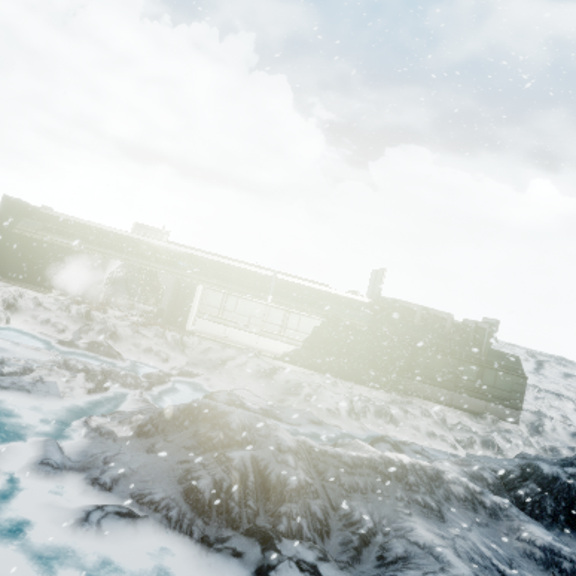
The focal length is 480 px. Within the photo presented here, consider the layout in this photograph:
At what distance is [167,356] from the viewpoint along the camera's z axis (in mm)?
22299

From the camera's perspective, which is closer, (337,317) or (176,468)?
(176,468)

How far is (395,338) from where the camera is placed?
27.9 meters

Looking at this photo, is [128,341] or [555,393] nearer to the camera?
[128,341]

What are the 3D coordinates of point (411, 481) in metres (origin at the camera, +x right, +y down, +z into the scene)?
(2.71, 4.35, 12.19)

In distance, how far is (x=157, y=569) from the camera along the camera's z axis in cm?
831

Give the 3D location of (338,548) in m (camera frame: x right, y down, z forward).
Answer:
(0.84, 4.79, 9.93)

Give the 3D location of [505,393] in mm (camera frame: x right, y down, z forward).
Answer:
(11298, 5377, 28157)

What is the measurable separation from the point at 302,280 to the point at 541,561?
20.8m

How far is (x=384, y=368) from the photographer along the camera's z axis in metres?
27.7

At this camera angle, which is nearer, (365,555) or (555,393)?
(365,555)

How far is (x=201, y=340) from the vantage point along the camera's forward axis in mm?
26699

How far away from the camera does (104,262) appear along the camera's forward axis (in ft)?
86.2

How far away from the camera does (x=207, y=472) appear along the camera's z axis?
10369mm

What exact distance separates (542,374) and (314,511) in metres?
41.8

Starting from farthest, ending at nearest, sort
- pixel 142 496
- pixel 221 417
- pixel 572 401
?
pixel 572 401 > pixel 221 417 > pixel 142 496

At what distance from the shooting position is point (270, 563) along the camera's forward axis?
8.95 metres

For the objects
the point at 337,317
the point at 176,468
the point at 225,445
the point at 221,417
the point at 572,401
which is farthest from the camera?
the point at 572,401

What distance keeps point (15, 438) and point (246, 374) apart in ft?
41.7

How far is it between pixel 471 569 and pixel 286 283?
68.6 ft

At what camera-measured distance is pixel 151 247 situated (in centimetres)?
2911

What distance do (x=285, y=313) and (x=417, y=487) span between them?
15.8 m

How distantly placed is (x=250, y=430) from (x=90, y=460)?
3.71 metres
